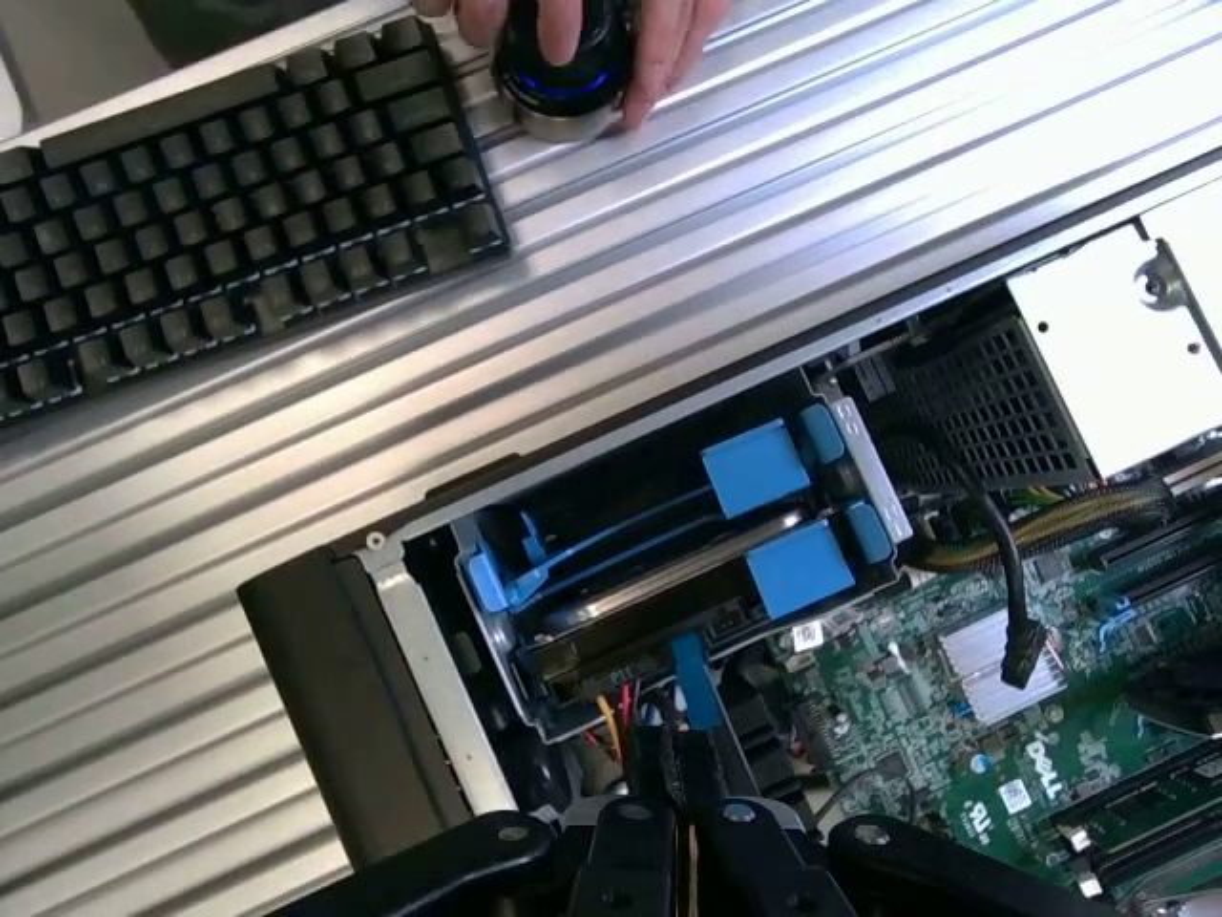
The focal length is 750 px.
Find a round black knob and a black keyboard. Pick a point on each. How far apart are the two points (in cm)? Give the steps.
Round black knob: pixel (558, 75), depth ≈ 35.7 cm
Black keyboard: pixel (210, 213), depth ≈ 34.9 cm
Difference across the image ≈ 17.6 cm
Depth difference = 35.7 − 34.9 = 0.8 cm
Distance = √(difference across the image² + depth difference²) = √(17.6² + 0.8²) = 17.6 cm
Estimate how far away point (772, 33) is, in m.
0.393
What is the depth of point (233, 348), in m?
0.357
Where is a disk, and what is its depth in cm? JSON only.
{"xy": [667, 575], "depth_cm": 22.1}
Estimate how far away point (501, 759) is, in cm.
20.0
